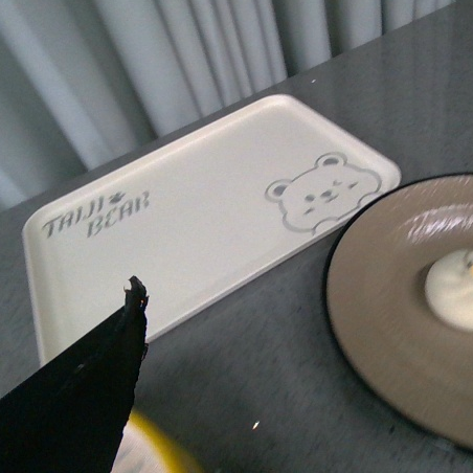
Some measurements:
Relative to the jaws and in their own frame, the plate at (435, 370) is 9.5 cm right, 14.6 cm down and 11.0 cm forward.
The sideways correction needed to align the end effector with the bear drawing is 5.6 cm right.
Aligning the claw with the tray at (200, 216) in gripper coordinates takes 9.3 cm left and 15.3 cm down.
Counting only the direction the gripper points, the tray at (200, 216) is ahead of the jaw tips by 33.5 cm.
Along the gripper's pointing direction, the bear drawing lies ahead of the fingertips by 33.7 cm.
